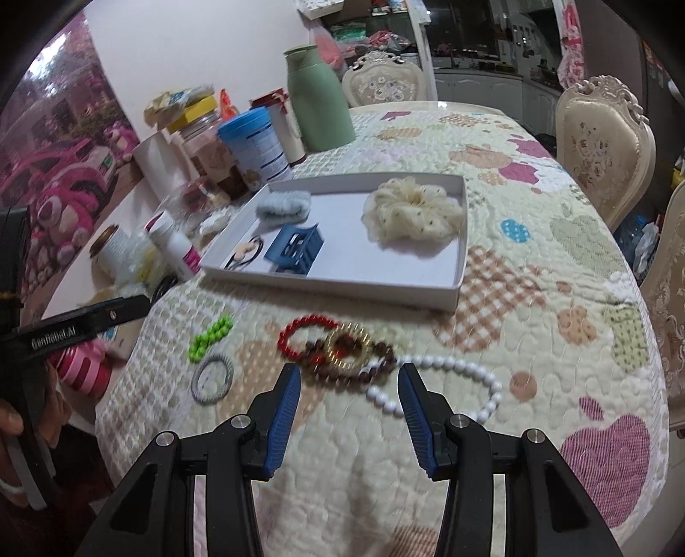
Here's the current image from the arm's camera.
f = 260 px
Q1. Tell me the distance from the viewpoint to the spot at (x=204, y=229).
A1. Approx. 0.415 metres

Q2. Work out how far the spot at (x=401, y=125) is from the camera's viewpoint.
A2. Approx. 0.575 metres

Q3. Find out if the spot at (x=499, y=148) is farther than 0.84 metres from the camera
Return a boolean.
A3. False

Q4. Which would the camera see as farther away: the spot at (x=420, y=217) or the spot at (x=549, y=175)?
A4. The spot at (x=549, y=175)

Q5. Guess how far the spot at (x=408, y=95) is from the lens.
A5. Approx. 1.144 metres

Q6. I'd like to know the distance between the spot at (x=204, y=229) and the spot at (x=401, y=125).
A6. Approx. 0.553 metres

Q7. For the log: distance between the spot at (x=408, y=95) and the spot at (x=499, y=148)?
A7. Approx. 1.153 metres

